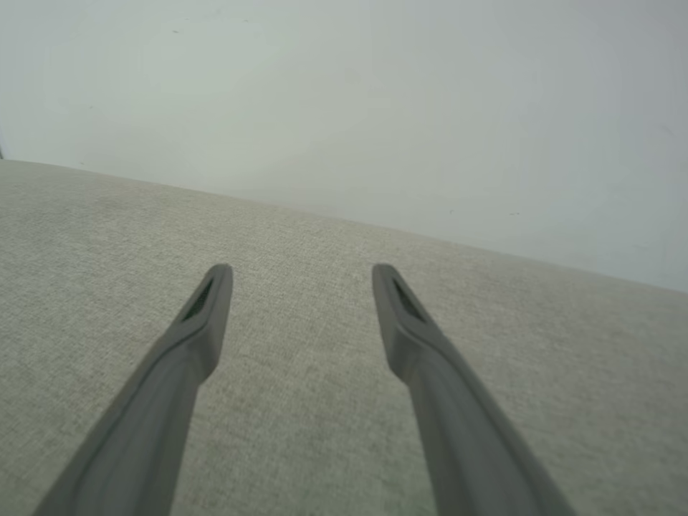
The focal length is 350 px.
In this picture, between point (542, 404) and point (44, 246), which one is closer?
point (542, 404)

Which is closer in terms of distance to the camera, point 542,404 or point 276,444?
point 276,444

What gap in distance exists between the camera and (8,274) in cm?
17.3

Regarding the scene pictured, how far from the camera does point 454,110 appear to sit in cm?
41.4

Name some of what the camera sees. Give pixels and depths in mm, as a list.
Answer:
- pale wall (341, 107): 446 mm

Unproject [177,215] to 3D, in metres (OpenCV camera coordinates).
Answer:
(-0.139, -0.036, 0.276)

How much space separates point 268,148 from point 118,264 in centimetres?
34.5

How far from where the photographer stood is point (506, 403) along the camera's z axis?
5.64 inches

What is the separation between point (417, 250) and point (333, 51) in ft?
0.979

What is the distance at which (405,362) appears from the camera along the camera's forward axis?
81 millimetres

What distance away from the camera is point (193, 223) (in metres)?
0.262

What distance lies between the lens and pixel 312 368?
5.73 inches

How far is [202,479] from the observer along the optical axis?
10.2 cm

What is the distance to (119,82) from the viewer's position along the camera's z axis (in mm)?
524

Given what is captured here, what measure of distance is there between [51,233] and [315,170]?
0.336 meters

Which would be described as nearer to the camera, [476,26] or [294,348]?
[294,348]

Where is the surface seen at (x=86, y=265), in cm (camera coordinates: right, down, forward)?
(-15.5, 0.5, 19.1)

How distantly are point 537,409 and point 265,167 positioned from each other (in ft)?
1.504
